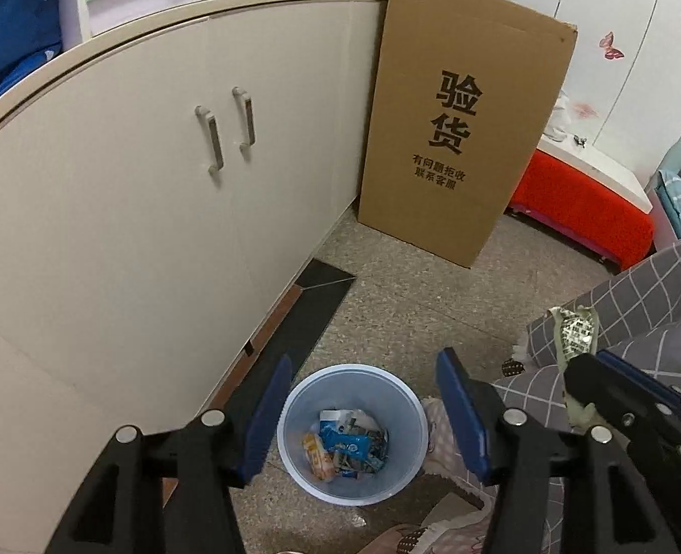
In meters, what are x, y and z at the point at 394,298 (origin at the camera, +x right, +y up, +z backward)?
(0.158, -0.063, -0.908)

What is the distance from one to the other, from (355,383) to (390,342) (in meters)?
0.290

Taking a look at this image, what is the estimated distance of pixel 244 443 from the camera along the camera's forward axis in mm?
71

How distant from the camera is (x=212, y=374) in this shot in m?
0.628

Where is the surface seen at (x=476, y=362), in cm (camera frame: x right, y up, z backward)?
(38.2, -24.4, -79.7)

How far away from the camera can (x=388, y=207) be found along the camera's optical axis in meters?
0.971

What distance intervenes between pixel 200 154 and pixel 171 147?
5.4 cm

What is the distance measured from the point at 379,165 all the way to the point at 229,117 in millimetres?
579

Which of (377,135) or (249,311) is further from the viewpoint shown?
(377,135)

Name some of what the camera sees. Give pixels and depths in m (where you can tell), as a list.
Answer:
- white cabinet (132, 202): 0.290 m
- light blue trash bin (289, 451): 0.449 m
- grey checked bed cover (663, 304)
- tall cardboard box (466, 126): 0.656 m
- pink mat (445, 542)

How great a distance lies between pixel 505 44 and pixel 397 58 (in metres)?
0.260

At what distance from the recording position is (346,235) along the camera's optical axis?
104.5cm

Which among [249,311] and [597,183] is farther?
[597,183]

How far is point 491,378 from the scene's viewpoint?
0.769 metres

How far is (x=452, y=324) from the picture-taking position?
2.838 feet

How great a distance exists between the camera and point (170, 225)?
0.365 meters

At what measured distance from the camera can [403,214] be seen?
37.91 inches

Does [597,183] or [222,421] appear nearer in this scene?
[222,421]
